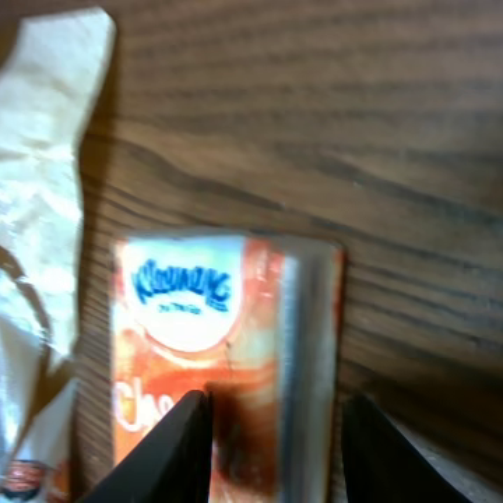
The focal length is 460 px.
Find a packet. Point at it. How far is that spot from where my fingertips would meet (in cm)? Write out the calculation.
Where the fingertips would meet: at (280, 416), depth ≈ 9.5 cm
Packet: at (227, 294), depth ≈ 9.4 cm
Forward = object depth - fingertip depth = 9.4 - 9.5 = -0.1 cm
Right of the fingertips ≈ -1.1 cm
Down from the fingertips ≈ -2.6 cm
Straight-line distance = sqrt(forward^2 + right^2 + down^2) = sqrt((-0.1)^2 + (-1.1)^2 + (-2.6)^2) = 2.8 cm
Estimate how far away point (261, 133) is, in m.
0.114
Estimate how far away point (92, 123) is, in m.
0.149
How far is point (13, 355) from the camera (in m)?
0.155
